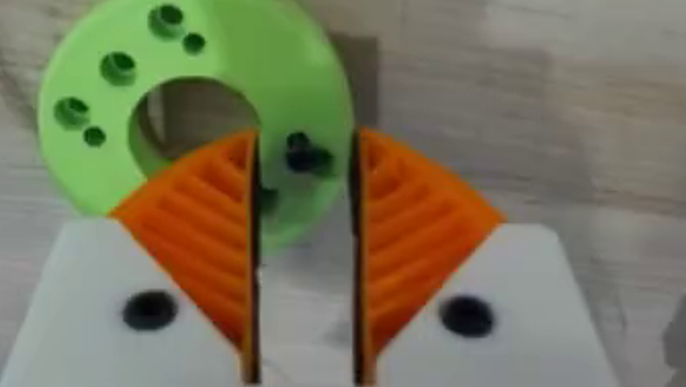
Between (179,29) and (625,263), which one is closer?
(179,29)

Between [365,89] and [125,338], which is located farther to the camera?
[365,89]

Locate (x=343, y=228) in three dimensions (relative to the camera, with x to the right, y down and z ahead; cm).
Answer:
(0.0, 1.1, 24.8)

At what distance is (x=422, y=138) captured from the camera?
0.234 meters

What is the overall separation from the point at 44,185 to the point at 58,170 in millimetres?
26

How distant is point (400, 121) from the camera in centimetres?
23.0

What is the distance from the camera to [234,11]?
0.189 metres

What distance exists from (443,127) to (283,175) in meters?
0.055

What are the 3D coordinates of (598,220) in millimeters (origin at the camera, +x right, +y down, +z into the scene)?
(83, 8, 254)

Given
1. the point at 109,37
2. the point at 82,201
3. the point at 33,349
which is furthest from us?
the point at 82,201

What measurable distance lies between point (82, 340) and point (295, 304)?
0.427 ft

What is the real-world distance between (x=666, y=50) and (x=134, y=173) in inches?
6.28

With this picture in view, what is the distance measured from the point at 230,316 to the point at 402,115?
3.99 inches

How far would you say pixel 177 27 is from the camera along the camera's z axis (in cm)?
19.5

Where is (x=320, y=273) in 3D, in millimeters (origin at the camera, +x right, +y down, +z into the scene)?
(-8, 27, 257)

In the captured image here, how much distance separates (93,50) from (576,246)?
0.168m

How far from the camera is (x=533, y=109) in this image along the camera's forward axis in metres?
0.231

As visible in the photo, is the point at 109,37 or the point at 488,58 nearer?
the point at 109,37

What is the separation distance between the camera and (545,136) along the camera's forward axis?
236 mm

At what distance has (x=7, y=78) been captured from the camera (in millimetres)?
213

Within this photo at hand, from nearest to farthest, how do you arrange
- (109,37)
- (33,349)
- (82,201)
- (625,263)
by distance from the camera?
(33,349), (109,37), (82,201), (625,263)

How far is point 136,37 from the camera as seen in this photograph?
0.190 m

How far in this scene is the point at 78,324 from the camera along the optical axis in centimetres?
14.1
